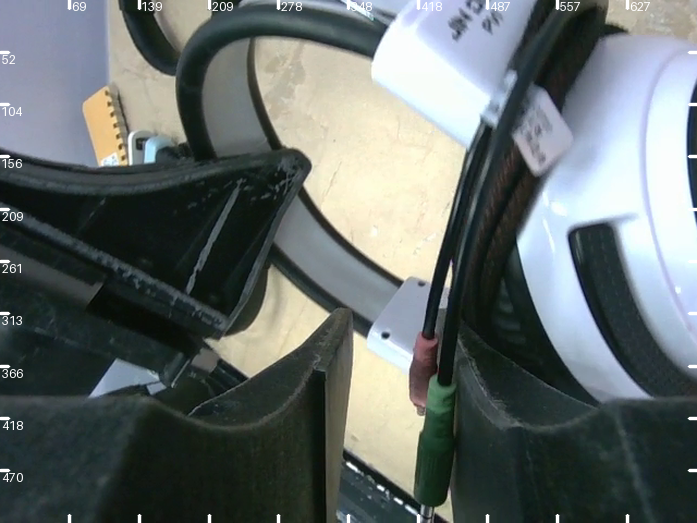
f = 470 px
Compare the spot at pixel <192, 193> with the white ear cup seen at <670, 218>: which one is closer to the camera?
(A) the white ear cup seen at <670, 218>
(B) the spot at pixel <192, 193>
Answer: A
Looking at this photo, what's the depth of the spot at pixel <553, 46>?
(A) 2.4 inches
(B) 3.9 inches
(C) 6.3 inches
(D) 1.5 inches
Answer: B
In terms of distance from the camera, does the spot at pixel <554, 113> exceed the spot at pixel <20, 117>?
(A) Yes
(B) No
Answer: B
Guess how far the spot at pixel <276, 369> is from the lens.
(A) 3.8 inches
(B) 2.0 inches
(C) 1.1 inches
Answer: A
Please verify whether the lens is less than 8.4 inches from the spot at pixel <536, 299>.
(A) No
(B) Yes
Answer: B
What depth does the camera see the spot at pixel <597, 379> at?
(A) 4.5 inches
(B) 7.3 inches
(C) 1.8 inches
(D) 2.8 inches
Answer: A
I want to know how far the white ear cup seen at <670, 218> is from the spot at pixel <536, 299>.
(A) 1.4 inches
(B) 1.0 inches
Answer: A
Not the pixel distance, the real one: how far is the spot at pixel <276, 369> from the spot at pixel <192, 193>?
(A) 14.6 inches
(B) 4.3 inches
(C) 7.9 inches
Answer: B
